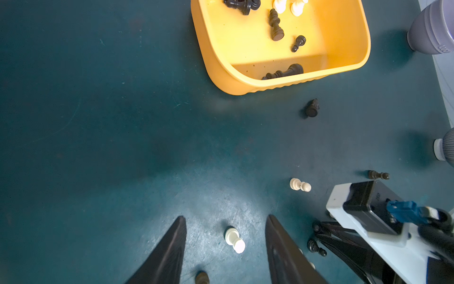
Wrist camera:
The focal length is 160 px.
**Suppose the brown pawn @ (372,174) gets carried past the white pawn @ (297,184) to its far side. Would it go right or left across the image?**
Left

**When passing the white pawn @ (297,184) over to the brown pawn @ (372,174), does the object travel rightward in the photo?**
Yes

